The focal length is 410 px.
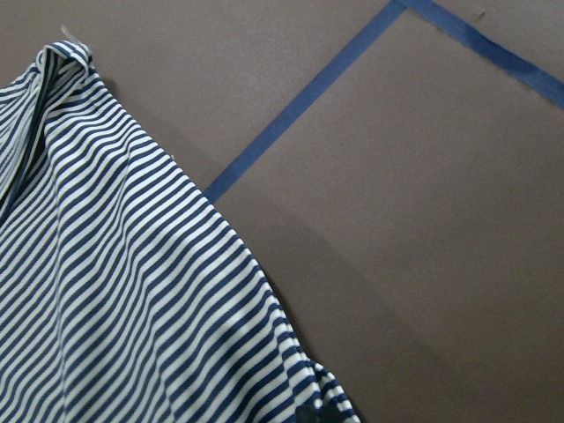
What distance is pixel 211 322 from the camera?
186 millimetres

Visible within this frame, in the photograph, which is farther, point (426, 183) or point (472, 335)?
point (426, 183)

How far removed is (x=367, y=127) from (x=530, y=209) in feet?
0.272

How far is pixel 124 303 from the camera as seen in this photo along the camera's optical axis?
20.9 cm

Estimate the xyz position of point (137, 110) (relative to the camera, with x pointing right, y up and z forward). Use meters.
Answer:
(-0.090, 0.062, 0.253)

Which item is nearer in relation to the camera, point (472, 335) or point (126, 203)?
point (472, 335)

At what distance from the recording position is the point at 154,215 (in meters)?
0.210

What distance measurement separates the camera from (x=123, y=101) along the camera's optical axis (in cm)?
25.8

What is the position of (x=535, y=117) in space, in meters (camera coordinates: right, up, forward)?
(0.114, 0.042, 0.184)

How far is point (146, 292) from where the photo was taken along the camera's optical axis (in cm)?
20.2

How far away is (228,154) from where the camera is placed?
0.226 meters

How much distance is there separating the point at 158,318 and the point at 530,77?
0.209 metres

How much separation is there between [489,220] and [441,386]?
0.243ft

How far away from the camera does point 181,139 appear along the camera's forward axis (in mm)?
238

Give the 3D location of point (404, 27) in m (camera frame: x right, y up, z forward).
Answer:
(0.064, 0.096, 0.214)

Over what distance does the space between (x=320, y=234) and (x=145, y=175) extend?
10.0cm

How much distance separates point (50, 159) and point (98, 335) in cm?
10.8

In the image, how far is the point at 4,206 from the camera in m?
0.251

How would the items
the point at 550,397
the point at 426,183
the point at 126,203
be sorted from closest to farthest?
1. the point at 550,397
2. the point at 426,183
3. the point at 126,203

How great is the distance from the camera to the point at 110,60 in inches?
10.63

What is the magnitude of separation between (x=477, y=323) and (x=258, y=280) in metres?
0.096

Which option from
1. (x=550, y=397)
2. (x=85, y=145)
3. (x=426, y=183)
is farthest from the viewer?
(x=85, y=145)

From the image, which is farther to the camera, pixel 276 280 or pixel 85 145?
pixel 85 145
